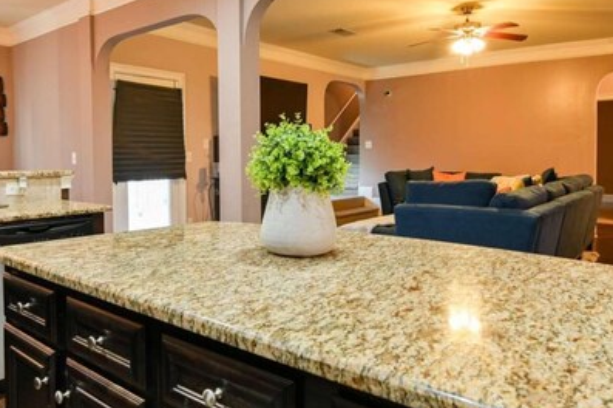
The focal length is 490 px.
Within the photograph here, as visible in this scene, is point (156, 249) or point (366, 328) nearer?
point (366, 328)

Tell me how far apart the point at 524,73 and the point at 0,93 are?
704cm

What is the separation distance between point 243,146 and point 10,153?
399 centimetres

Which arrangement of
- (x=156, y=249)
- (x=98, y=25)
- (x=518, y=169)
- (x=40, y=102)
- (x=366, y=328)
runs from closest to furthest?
1. (x=366, y=328)
2. (x=156, y=249)
3. (x=98, y=25)
4. (x=40, y=102)
5. (x=518, y=169)

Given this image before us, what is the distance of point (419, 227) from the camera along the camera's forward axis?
4062mm

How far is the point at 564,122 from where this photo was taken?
693 centimetres

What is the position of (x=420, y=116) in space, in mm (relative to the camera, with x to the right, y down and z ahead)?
(1875, -1461, 8113)

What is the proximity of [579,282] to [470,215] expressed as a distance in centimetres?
263

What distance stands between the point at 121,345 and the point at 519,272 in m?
1.02

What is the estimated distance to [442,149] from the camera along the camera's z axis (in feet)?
26.2

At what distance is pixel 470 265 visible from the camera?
4.58ft

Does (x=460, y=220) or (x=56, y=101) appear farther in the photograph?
(x=56, y=101)

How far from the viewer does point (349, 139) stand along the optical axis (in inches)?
380

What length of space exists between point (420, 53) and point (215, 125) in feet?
11.0

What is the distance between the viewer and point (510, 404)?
0.63m

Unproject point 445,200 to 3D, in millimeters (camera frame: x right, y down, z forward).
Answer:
(1122, -40, 4041)

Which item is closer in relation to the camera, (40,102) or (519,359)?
(519,359)

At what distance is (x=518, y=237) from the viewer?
3573 millimetres

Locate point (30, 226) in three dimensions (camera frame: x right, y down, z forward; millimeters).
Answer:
(-1499, 119, 2566)

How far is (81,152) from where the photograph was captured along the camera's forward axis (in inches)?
189

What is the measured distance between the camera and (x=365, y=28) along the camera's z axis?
5.79 meters

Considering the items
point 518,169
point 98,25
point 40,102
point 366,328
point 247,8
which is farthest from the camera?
point 518,169

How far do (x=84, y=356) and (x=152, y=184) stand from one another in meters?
4.40
